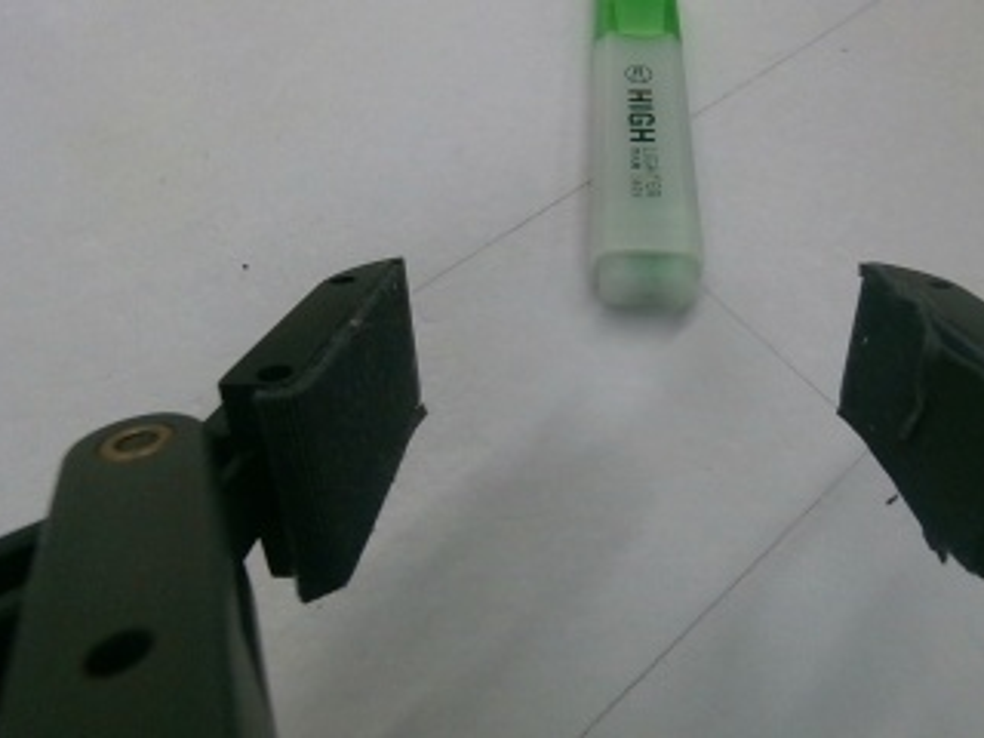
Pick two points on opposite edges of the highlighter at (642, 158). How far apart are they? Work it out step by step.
Real size: about 2.6 cm
Edges: (588, 158), (693, 158)
Size in pixels = 693 - 588 = 105 px
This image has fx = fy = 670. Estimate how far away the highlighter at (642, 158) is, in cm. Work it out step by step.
Depth = focal length * real size / size in pixels = 670 * 2.6 / 105 = 16.6 cm
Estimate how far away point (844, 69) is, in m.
0.195
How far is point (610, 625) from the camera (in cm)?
12.1
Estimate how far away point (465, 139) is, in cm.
17.7
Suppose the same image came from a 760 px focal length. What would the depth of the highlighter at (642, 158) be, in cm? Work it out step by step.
Depth = focal length * real size / size in pixels = 760 * 2.6 / 105 = 18.8 cm
